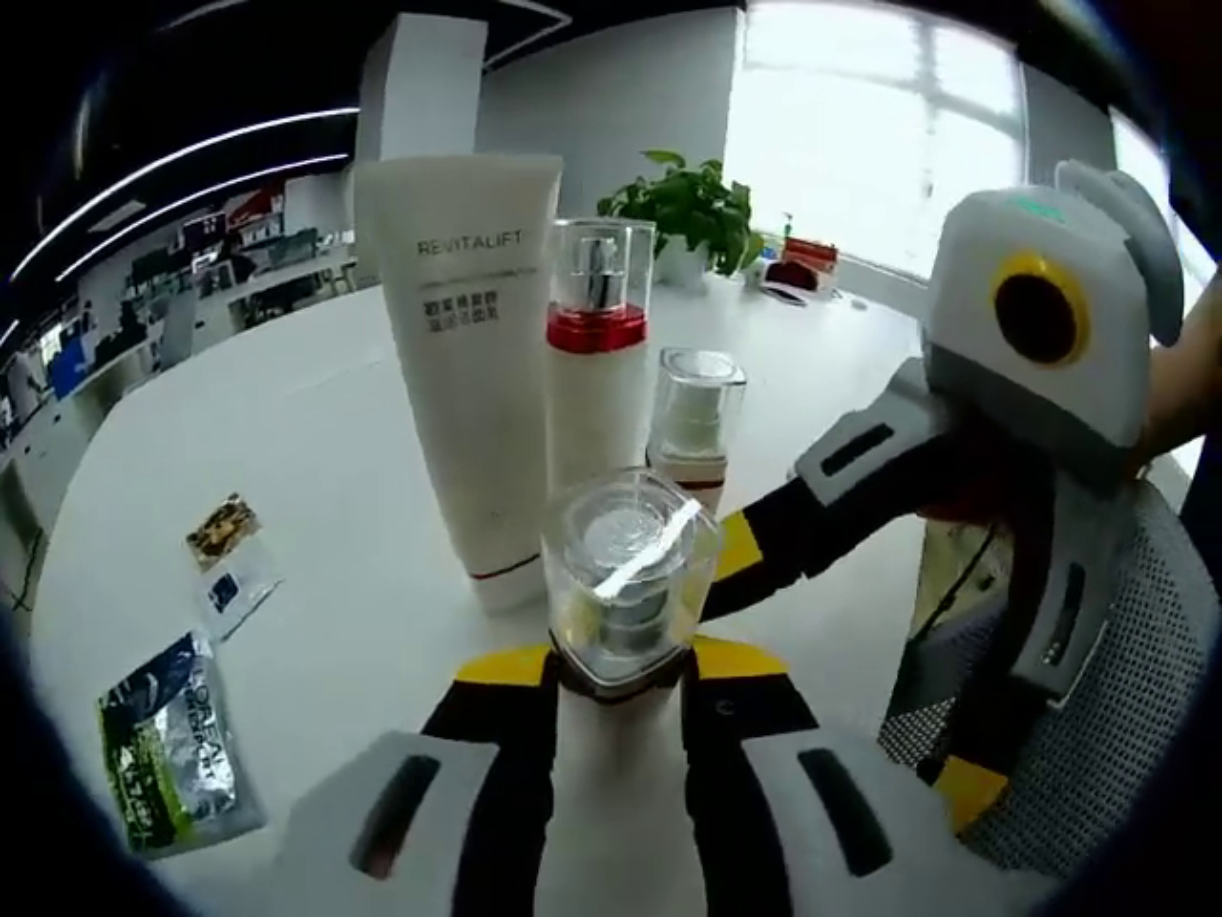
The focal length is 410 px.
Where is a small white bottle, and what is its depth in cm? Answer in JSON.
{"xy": [701, 383], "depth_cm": 12.6}
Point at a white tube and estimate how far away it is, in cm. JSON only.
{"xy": [461, 224], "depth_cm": 9.4}
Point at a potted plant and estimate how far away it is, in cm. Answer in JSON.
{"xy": [701, 218], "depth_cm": 73.5}
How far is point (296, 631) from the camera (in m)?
0.146
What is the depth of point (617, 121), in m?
2.039
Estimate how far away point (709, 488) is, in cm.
14.4
